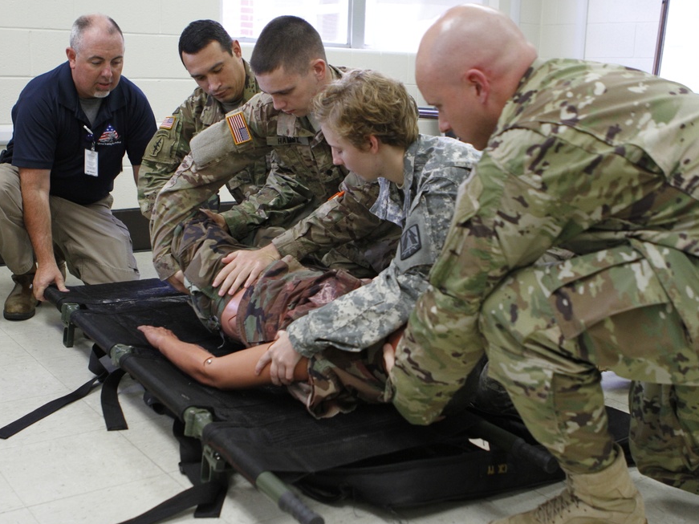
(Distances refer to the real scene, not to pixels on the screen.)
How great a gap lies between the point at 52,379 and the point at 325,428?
1.11 meters

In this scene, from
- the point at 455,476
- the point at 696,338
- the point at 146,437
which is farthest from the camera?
the point at 146,437

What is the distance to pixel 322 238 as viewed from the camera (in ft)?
8.35

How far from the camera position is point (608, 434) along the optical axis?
5.00 ft

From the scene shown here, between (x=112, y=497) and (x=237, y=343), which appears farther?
(x=237, y=343)

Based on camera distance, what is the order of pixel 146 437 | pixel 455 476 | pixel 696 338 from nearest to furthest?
pixel 696 338
pixel 455 476
pixel 146 437

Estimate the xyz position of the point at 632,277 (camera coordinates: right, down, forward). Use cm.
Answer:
(51, 3, 143)

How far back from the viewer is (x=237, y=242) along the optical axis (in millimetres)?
2620

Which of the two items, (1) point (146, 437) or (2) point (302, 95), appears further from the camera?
(2) point (302, 95)

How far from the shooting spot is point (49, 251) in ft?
10.5

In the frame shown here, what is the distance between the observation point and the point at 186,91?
4548 millimetres

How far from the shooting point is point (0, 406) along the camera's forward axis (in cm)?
230

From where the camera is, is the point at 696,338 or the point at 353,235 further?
the point at 353,235

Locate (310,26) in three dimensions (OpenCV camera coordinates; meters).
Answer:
(-0.13, -0.78, 2.64)

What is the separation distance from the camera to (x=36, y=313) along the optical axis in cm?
328

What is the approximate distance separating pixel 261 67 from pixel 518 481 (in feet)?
4.80

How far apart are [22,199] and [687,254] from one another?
2699 millimetres

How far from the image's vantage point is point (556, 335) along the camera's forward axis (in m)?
1.45

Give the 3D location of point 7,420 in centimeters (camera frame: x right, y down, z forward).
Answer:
(-95, 44, 220)

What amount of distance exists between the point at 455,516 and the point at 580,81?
955 millimetres

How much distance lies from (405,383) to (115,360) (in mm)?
957

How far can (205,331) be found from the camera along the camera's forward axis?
2.59m

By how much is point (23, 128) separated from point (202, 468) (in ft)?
6.53
